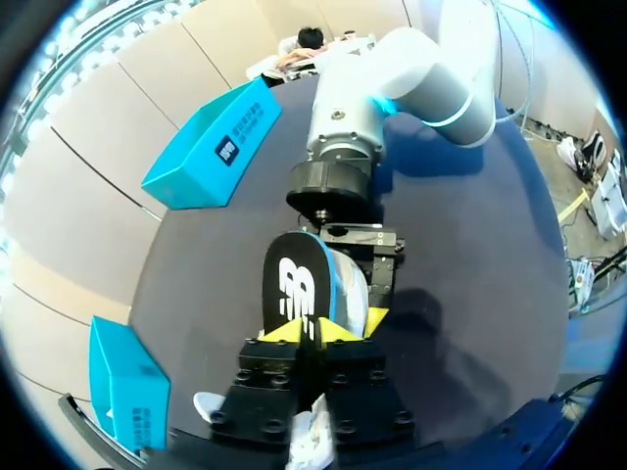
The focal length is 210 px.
hey which is further back, the insole located at 299,279 or point 277,115
A. point 277,115 B. the insole located at 299,279
Answer: A
Of point 303,82 and point 461,94, which sits deeper in the scene?
A. point 303,82 B. point 461,94
Answer: A
How far off is the white logo located at 293,299 from whoever took this picture?
A. 31.1 cm B. 14.7 cm
Answer: B
Tell me how far into the scene point 224,312 sits, measured from the camera.
A. 55.0 cm B. 30.1 cm C. 100.5 cm
Answer: B
Estimate the real-world distance between the insole located at 299,279 and point 277,115.
A. 33.5 cm B. 56.1 cm
Answer: B
How much further away from here is point 198,333 than point 313,190?
A. 15.8 cm B. 22.3 cm
Answer: A
